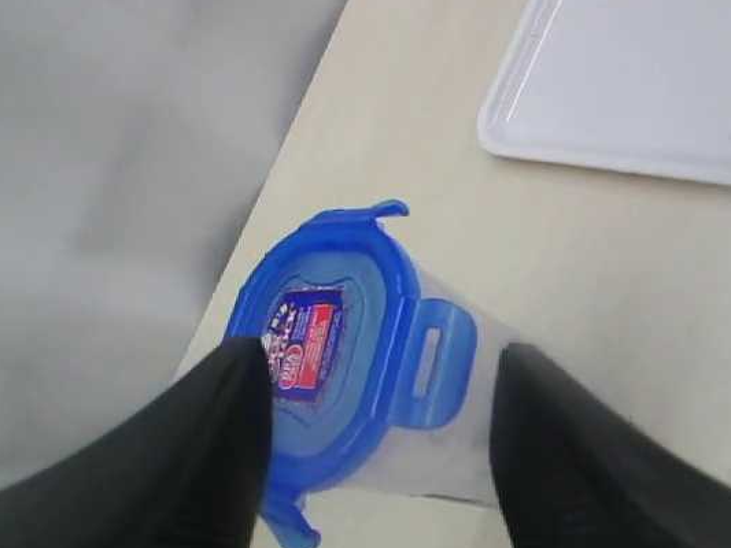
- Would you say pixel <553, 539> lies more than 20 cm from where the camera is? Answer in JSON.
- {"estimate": false}
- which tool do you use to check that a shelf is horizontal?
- a spirit level
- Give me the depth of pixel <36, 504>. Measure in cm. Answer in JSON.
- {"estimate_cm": 6.6}
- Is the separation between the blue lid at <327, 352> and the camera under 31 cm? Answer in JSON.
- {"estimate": true}
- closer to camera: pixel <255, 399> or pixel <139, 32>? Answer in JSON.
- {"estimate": "pixel <255, 399>"}
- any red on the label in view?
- yes, a red patch
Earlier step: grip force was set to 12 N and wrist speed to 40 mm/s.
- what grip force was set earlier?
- The grip force was set to 12 N.
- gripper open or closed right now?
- The gripper is open, with its jaws spread apart.
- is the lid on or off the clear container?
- on the container
